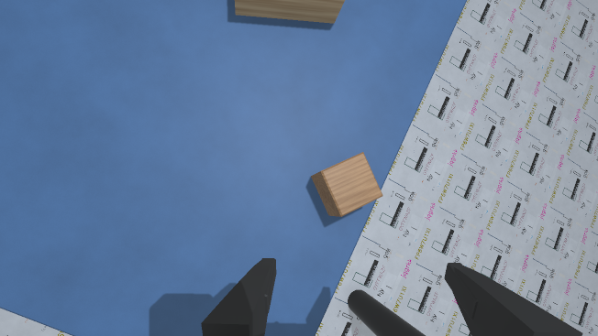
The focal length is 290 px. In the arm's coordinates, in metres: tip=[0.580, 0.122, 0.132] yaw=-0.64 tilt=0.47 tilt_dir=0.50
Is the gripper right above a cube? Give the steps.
Cube: pixel (347, 186)
Where the gripper would land: (301, 236)
Offset right in the image ≈ 0.033 m
Offset up in the image ≈ 0.049 m
Image right, in the arm's axes = (cos(yaw), sin(yaw)) = (cos(-0.64), sin(-0.64)) = (0.802, -0.597)
Image up, in the arm's axes = (-sin(yaw), cos(yaw)) = (0.597, 0.802)
Move = offset right * image right + offset up * image up = 0.033 * (0.802, -0.597) + 0.049 * (0.597, 0.802) = (0.056, 0.020) m
Target = tip + move = (0.580, 0.122) + (0.056, 0.020) = (0.636, 0.142) m
Distance to move = sqrt(0.056^2 + 0.020^2) = 0.059 m
Lined up (within 0.02 m)? 0.059 >= 0.02, so no
